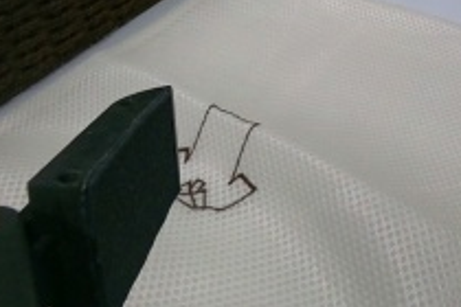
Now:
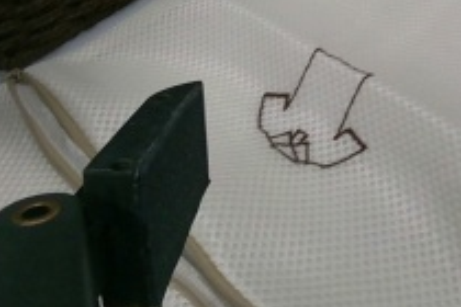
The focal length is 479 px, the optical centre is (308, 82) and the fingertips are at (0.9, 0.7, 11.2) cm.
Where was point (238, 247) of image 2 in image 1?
[137, 290]
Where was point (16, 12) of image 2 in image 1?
out of view
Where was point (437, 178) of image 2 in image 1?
[317, 211]
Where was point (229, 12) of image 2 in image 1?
[134, 78]
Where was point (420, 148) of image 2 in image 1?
[300, 184]
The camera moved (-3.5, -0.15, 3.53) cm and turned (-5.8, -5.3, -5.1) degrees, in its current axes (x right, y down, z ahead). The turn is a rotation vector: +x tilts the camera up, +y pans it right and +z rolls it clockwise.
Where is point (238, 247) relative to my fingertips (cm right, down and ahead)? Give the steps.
Same point in image 1: (137, 290)
Lens distortion: small
Without the rotation = (137, 290) rotated by (5.8, 5.3, 5.1) degrees = (176, 217)
Shift in x = 176 - 238 = -62 px
Pixels from centre = 176 - 308 = -132 px
Depth = (focal length * move right - pixels from centre * move ahead) / shift = (479 * (-3.5) - (-132) * 3.53) / (-62) = (-1676.5 - (-465.96)) / (-62) = -1210.54 / (-62) = 19.5 cm
Right of the camera = (x - centre x) * depth / focal length = (238 - 308) * 19.5 / 479 = -2.8 cm
Down from the camera = (y - centre y) * depth / focal length = (247 - 82) * 19.5 / 479 = 6.7 cm
Offset = (right, down, depth) - fingertips = (-2.8, 6.7, 19.5) - (0.9, 0.7, 11.2) = (-3.7, 6.0, 8.3) cm
Between the fingers? no
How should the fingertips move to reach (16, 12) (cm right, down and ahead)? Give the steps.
Same point in image 1: out of view, so can't triangulate
Depth by eye ~ 25.6 cm
Right of the camera ~ -15.8 cm
Down from the camera ~ -3.8 cm
Offset = (right, down, depth) - fingertips = (-15.8, -3.8, 25.6) - (0.9, 0.7, 11.2) = (-16.7, -4.5, 14.4) cm
Between the fingers? no
